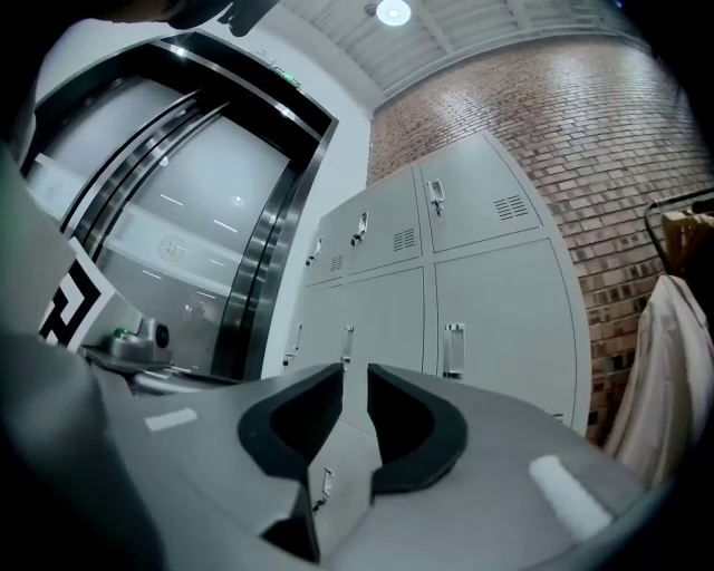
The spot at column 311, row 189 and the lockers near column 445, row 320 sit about 1034 mm from each other.
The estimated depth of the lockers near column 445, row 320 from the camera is 325 mm.
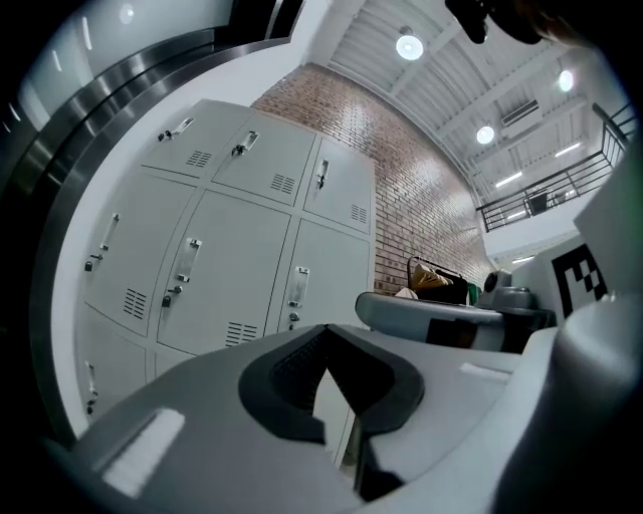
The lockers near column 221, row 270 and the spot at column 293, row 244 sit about 199 mm from each other.
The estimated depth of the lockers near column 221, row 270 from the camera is 325 mm.
